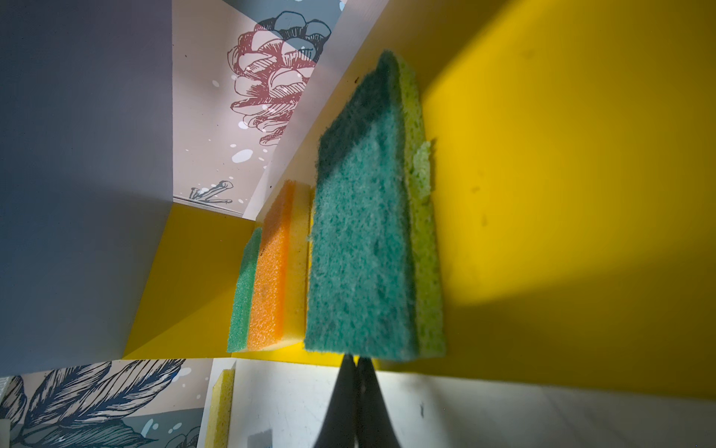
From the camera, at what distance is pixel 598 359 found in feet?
0.161

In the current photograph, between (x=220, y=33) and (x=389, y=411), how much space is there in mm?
469

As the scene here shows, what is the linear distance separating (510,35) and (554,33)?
1.4cm

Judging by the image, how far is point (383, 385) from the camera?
0.111m

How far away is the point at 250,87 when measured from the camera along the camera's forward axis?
433 mm

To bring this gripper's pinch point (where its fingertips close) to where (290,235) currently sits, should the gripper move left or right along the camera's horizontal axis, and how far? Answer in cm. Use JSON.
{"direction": "left", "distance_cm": 4.8}

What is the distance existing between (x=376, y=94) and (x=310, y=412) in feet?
0.581

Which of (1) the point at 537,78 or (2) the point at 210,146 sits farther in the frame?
(2) the point at 210,146

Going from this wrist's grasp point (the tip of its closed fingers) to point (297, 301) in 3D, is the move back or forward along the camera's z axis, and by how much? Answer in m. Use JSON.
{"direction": "forward", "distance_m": 0.075}

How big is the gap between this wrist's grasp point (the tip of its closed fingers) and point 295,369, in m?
0.123

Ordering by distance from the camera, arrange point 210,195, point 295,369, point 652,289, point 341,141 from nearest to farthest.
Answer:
1. point 652,289
2. point 341,141
3. point 295,369
4. point 210,195

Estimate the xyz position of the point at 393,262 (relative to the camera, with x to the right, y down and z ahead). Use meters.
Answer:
(0.011, 0.012, 0.076)

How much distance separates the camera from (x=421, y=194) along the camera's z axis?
88 millimetres

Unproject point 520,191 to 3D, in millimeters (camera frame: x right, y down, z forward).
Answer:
(43, -7, 67)

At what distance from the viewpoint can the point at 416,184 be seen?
0.089 m

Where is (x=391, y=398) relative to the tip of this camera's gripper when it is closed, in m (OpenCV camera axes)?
(0.015, 0.019, 0.011)

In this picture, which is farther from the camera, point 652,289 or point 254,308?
point 254,308

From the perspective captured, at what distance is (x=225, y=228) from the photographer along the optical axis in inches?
16.10

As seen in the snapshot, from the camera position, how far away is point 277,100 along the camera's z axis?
0.453 metres

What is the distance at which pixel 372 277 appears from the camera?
83mm

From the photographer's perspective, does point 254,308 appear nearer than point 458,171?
No

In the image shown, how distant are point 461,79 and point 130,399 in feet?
2.661

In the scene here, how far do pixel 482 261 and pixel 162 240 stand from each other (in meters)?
0.428

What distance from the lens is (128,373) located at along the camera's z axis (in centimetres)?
55.7

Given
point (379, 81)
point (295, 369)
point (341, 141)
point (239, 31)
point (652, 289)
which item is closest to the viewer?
point (652, 289)

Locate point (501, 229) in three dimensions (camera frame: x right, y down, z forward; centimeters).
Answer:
(4.0, 0.2, 7.0)
